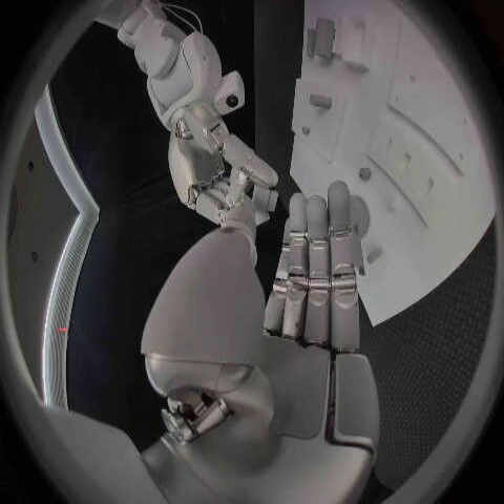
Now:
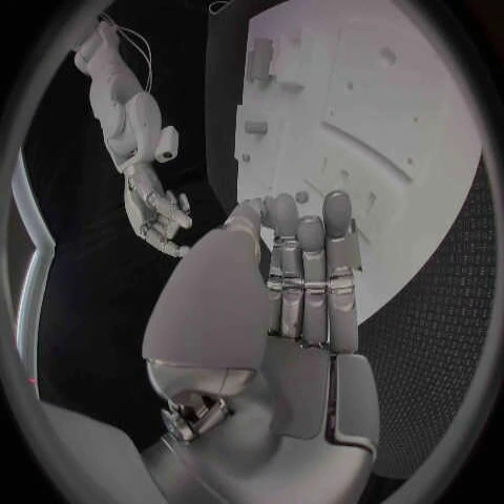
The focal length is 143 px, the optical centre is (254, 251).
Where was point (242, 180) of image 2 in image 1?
[298, 153]
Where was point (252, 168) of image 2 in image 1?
[312, 141]
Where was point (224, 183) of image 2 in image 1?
[276, 156]
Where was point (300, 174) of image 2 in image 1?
[364, 152]
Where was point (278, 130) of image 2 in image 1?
[343, 107]
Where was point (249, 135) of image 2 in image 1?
[310, 109]
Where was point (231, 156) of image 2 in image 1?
[288, 129]
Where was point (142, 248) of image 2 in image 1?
[187, 215]
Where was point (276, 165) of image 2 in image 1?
[339, 140]
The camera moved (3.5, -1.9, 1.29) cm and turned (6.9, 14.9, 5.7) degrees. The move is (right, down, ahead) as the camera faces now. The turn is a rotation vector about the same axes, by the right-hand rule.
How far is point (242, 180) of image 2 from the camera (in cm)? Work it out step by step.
Match in image 1: (298, 153)
Lens distortion: too large to triangulate
Depth ~ 33.5 cm
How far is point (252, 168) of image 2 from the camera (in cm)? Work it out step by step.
Match in image 1: (312, 141)
Lens distortion: too large to triangulate
Depth ~ 27.1 cm
